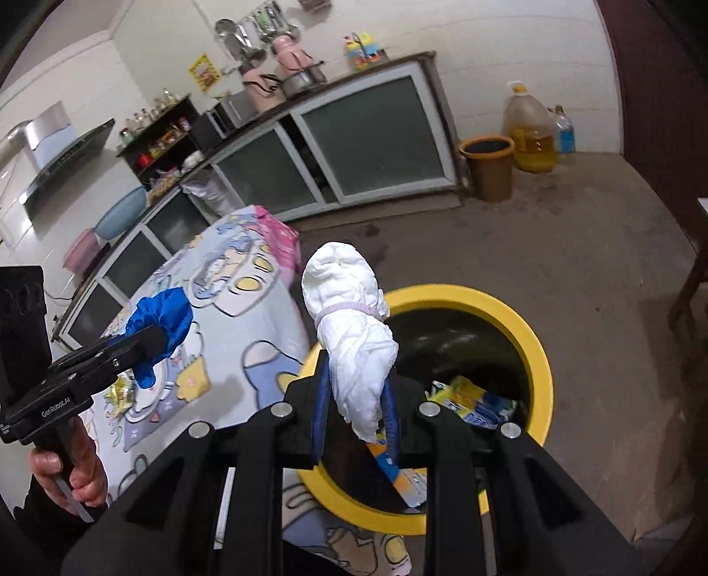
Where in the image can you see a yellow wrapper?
[117, 392]

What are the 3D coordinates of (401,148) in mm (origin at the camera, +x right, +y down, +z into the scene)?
(198, -597, 1046)

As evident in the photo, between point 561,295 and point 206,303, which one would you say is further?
point 561,295

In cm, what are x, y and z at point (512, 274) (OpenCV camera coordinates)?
(54.1, -4.5, 82.4)

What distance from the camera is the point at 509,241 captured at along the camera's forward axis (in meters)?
0.921

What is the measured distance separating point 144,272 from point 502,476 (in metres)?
1.955

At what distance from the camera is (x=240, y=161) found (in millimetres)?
1352

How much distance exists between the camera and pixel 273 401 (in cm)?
27.3

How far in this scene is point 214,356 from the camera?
319 mm

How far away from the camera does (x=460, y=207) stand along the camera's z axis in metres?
1.182

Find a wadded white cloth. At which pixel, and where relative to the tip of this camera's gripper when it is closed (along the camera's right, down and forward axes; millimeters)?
(349, 319), offset (-3, -23, -9)

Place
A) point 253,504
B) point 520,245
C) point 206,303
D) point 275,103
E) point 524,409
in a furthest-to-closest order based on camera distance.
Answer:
point 275,103, point 520,245, point 206,303, point 524,409, point 253,504

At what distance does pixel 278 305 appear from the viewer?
447 millimetres

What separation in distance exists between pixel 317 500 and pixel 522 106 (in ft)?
5.282

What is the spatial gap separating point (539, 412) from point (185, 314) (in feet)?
0.892

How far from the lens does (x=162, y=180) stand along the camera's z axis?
5.015 ft

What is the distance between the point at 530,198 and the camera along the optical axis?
3.358ft

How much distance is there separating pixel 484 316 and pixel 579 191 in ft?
4.070

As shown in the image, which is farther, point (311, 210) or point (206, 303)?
point (311, 210)

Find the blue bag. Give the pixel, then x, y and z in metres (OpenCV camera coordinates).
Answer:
(155, 319), at (-0.124, 0.019, 0.135)
